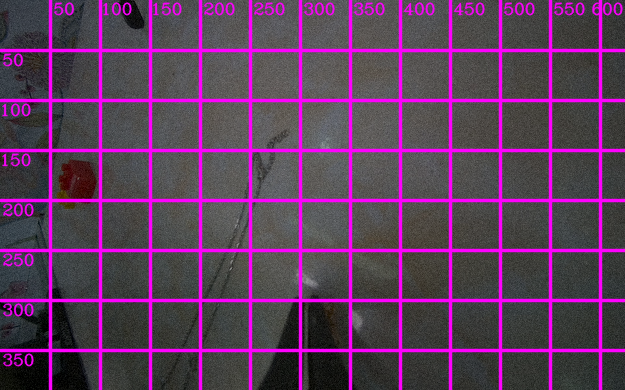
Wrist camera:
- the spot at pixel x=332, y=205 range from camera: 9.9 centimetres
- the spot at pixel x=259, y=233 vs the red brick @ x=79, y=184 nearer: The spot at pixel x=259, y=233
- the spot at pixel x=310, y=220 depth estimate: 10.4 centimetres
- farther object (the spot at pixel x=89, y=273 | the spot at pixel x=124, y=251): The spot at pixel x=89, y=273
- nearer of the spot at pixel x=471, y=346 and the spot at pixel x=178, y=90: The spot at pixel x=471, y=346
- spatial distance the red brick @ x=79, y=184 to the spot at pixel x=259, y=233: 28.9 centimetres
